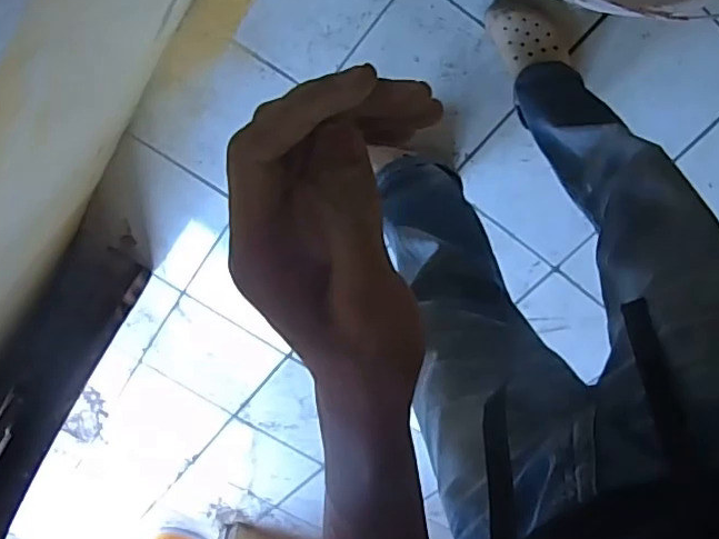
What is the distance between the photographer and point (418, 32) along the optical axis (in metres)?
1.207

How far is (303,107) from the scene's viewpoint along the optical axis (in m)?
0.233

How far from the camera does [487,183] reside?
1367 mm

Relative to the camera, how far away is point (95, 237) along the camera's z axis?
153.4cm

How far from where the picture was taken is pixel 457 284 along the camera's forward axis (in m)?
0.952

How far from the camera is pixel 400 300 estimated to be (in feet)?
0.896

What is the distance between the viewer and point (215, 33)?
1261 mm

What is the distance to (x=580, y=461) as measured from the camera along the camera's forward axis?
1.704 ft

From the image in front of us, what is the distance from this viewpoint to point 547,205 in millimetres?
1345
